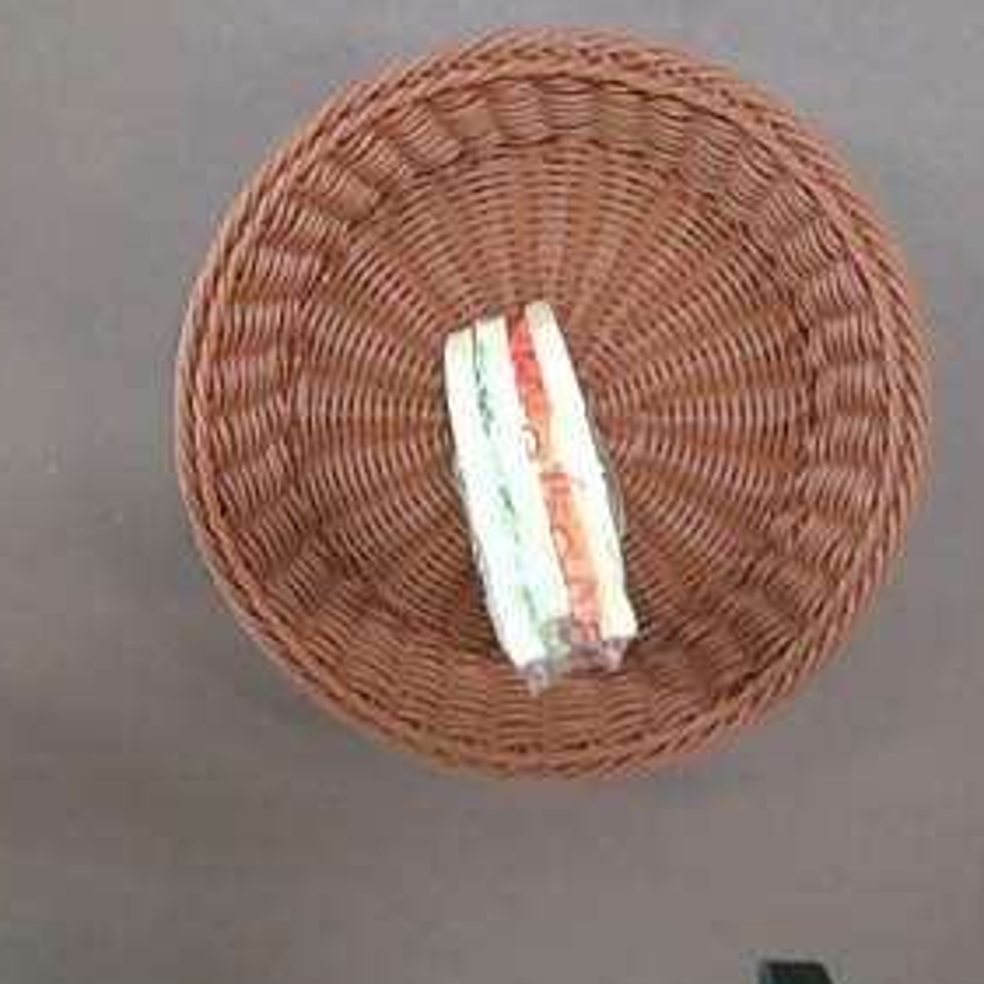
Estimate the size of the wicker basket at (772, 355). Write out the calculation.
Real span: about 29.1 cm
Edge pixels: (176, 404), (929, 404)
Apparent span = 929 - 176 = 753 px
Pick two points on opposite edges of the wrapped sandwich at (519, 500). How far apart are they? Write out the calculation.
Real span: about 5.4 cm
Edge pixels: (468, 513), (611, 479)
Apparent span = sqrt((611 - 468)^2 + (513 - 479)^2) = 147 px
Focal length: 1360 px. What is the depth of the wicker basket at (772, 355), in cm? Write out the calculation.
Depth = focal length * real span / apparent span = 1360 * 29.1 / 753 = 52.6 cm
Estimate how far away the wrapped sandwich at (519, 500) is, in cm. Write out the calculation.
Depth = focal length * real span / apparent span = 1360 * 5.4 / 147 = 50.0 cm
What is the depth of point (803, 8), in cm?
54.2
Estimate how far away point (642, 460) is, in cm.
57.1
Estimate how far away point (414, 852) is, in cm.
63.0
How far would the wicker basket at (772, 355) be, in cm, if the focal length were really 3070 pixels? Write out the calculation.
Depth = focal length * real span / apparent span = 3070 * 29.1 / 753 = 118.6 cm
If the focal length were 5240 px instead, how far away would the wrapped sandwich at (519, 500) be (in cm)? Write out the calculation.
Depth = focal length * real span / apparent span = 5240 * 5.4 / 147 = 192.5 cm
